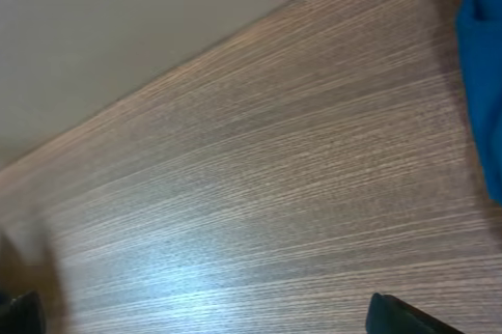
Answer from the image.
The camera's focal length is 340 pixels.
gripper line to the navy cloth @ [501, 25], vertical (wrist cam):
Up 76 mm
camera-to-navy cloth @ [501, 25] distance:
198 mm
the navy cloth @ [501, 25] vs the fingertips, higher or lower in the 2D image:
Higher
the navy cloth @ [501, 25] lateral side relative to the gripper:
Right
